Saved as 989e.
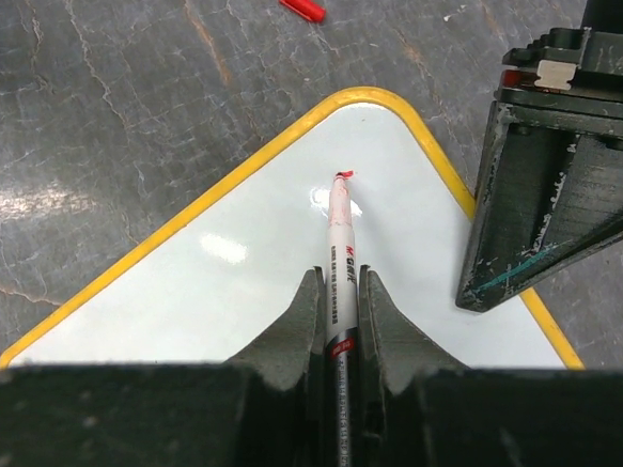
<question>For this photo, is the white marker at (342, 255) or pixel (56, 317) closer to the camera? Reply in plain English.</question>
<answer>Of pixel (56, 317) and the white marker at (342, 255), the one nearer the lens is the white marker at (342, 255).</answer>
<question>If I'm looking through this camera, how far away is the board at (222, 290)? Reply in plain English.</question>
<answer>Relative to the camera, the board at (222, 290) sits at a depth of 219 millimeters.</answer>
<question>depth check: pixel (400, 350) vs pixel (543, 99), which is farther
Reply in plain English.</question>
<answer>Of the two, pixel (400, 350) and pixel (543, 99), the farther is pixel (543, 99).</answer>
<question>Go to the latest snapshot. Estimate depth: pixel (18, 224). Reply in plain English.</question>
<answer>The camera sees pixel (18, 224) at a depth of 315 millimeters.</answer>
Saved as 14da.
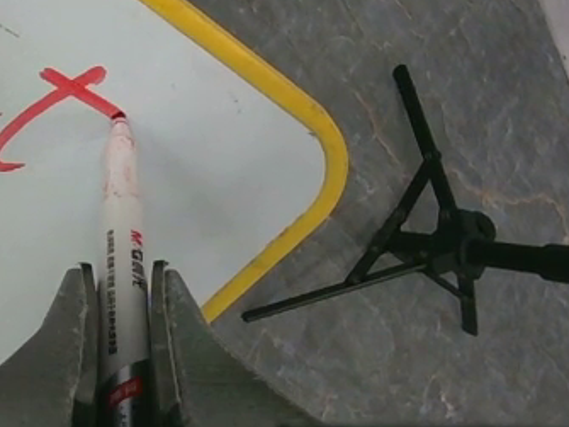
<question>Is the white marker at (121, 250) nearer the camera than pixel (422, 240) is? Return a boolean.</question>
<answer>true</answer>
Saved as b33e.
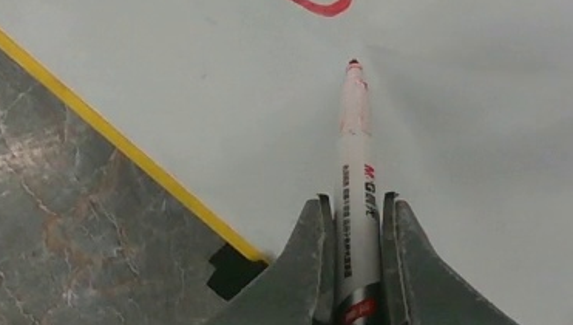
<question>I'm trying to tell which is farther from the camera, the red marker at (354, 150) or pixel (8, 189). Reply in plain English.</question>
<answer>Given the red marker at (354, 150) and pixel (8, 189), the farther one from the lens is pixel (8, 189).</answer>
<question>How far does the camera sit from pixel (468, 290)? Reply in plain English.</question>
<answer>Pixel (468, 290) appears at a camera distance of 90 millimeters.</answer>
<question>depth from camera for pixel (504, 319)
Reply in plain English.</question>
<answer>Pixel (504, 319) has a depth from the camera of 79 millimeters.</answer>
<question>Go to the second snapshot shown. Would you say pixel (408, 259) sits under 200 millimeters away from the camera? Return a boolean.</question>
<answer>false</answer>
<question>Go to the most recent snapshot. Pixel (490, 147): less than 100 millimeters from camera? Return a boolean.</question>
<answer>false</answer>
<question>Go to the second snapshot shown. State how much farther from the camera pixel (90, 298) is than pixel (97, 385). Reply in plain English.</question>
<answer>Relative to pixel (97, 385), pixel (90, 298) is further back by 30 millimeters.</answer>
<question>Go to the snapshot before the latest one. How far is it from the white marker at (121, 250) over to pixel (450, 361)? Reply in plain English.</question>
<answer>The Euclidean distance from the white marker at (121, 250) to pixel (450, 361) measures 426 millimeters.</answer>
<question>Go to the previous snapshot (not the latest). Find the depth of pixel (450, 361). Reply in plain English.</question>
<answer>Looking through the camera, pixel (450, 361) is about 531 millimeters away.</answer>
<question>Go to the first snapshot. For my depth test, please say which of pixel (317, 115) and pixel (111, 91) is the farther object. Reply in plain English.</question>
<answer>Given pixel (317, 115) and pixel (111, 91), the farther one from the lens is pixel (111, 91).</answer>
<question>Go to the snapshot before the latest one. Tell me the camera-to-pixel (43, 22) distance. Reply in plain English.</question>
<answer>The z-distance from the camera to pixel (43, 22) is 160 millimeters.</answer>
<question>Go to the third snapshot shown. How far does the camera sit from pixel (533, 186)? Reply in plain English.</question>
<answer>The depth of pixel (533, 186) is 205 millimeters.</answer>
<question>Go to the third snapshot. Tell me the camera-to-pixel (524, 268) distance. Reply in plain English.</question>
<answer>Measured from the camera, pixel (524, 268) is 229 millimeters away.</answer>
